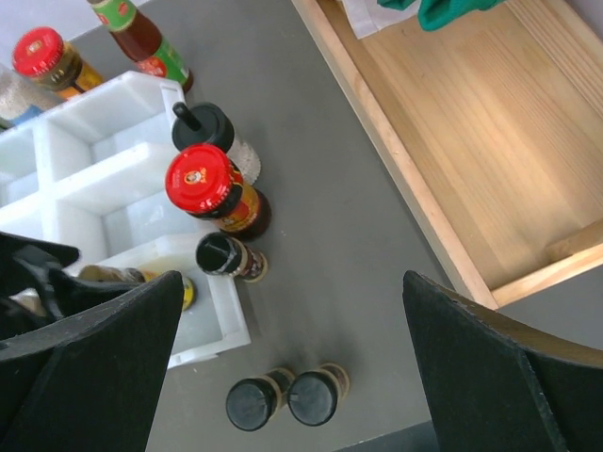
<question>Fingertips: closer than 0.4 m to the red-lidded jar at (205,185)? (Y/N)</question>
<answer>Y.</answer>
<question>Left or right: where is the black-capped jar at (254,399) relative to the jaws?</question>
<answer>Left.</answer>
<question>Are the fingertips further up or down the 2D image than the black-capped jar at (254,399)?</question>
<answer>Up.</answer>
